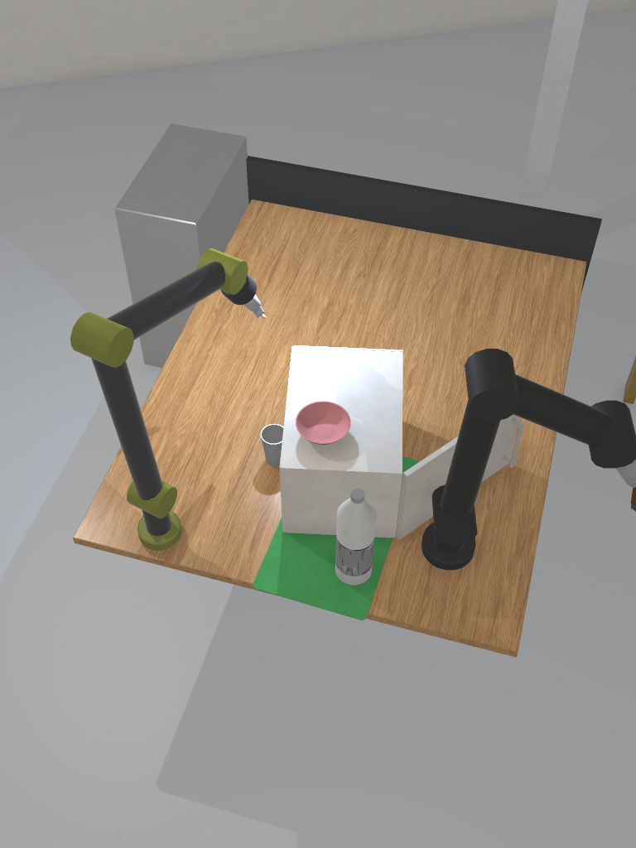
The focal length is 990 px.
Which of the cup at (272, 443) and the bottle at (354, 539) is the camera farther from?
cup
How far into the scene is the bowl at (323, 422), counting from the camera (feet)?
7.6
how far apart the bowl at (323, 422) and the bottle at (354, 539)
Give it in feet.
1.0
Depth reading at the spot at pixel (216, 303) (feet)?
9.8
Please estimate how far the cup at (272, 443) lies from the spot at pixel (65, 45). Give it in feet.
10.0
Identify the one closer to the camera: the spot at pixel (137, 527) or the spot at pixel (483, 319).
spot at pixel (137, 527)
